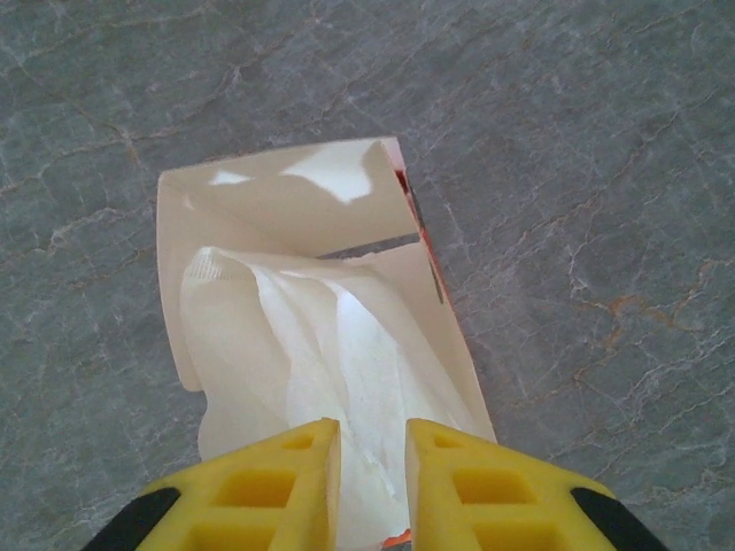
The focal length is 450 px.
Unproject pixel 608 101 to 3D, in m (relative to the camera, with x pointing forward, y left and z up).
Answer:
(0.234, -0.124, 0.089)

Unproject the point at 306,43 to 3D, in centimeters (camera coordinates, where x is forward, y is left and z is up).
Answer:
(24.7, 3.7, 12.6)

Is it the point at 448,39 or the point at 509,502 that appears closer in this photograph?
the point at 509,502

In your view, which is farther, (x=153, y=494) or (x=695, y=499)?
(x=695, y=499)

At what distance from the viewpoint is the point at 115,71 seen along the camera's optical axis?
0.812 feet

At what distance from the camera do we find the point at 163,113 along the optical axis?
0.794ft

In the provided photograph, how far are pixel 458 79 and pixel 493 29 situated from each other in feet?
0.120

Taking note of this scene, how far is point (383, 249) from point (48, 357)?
0.569ft

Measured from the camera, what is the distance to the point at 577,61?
0.783ft

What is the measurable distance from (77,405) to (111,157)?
128mm

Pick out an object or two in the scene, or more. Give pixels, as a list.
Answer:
- torn-open pouch (287, 184)
- coffee filter (333, 344)

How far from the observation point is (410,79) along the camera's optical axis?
9.46 inches

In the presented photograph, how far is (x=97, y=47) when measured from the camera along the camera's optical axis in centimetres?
25.1

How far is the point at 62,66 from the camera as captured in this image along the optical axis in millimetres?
250

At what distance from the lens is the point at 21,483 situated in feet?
0.686

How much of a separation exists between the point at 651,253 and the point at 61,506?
305mm

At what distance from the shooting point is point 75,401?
0.215 m

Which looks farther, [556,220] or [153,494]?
[556,220]
